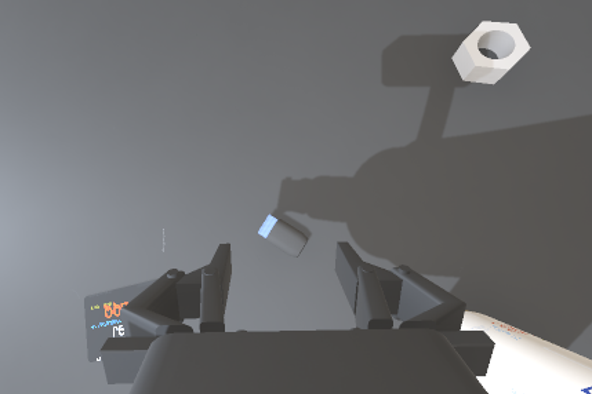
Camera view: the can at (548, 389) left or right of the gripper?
Right, that's it.
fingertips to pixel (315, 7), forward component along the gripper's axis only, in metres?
About 0.183 metres.
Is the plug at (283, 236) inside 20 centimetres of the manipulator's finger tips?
yes
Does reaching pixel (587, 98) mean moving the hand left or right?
Right, as far as I can tell.
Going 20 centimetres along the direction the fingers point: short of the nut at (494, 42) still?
no
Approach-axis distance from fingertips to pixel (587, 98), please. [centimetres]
It's 9.2 centimetres.
